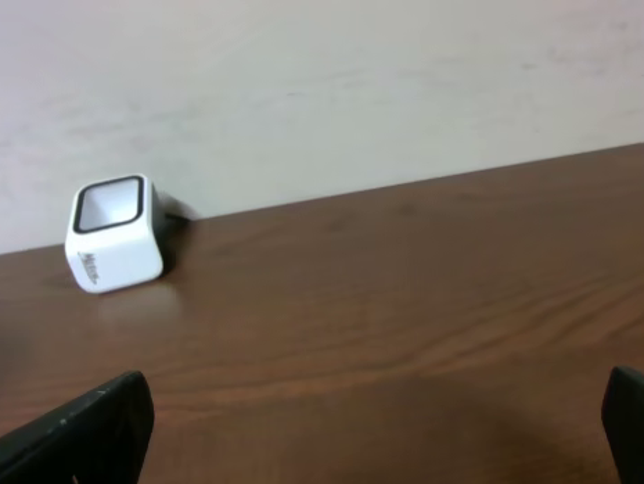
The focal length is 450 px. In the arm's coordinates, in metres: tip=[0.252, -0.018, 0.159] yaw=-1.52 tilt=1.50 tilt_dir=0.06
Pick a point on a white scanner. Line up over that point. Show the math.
White scanner: at (114, 250)
Spot straight below the gripper: below the image
Gap right in the image ≈ -0.283 m
Gap up in the image ≈ 0.327 m
Image right, in the arm's axes = (cos(yaw), sin(yaw)) = (cos(-1.52), sin(-1.52)) = (0.051, -0.999)
Image up, in the arm's axes = (-sin(yaw), cos(yaw)) = (0.999, 0.051)
Move = gap right × image right + gap up × image up = -0.283 × (0.051, -0.999) + 0.327 × (0.999, 0.051) = (0.312, 0.299) m
Goal = tip + move = (0.252, -0.018) + (0.312, 0.299) = (0.564, 0.281) m
Length of the move = √(0.312² + 0.299²) = 0.432 m
Lined up before the move (within 0.02 m)? 0.432 ≥ 0.02, so no
